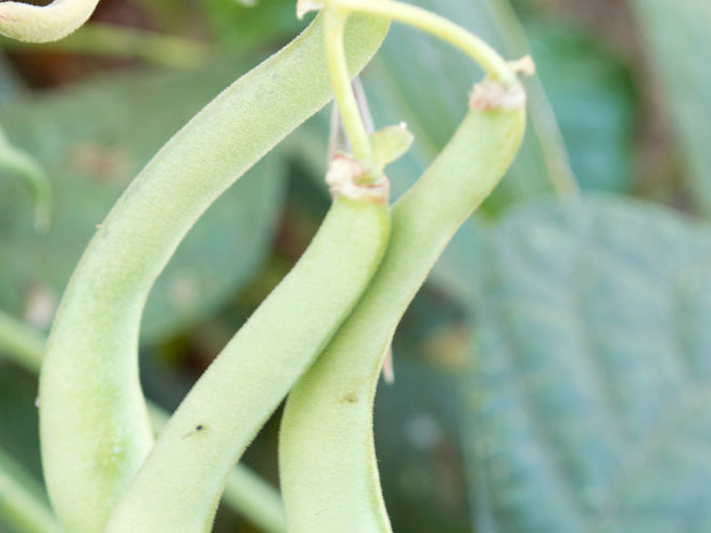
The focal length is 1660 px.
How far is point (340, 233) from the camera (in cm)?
22.1
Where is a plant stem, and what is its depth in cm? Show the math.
Position in the image: (344, 85)
Edges: (327, 4), (365, 164)
Size in the image = sqrt((365 - 327)^2 + (164 - 4)^2) = 164 px
Real size: about 2.1 cm
Distance = focal length * real size / size in the image = 1660 * 2.1 / 164 = 21.3 cm
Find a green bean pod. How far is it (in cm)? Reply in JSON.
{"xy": [356, 511], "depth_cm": 23.2}
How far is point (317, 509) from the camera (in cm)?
23.2
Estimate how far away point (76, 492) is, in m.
0.24
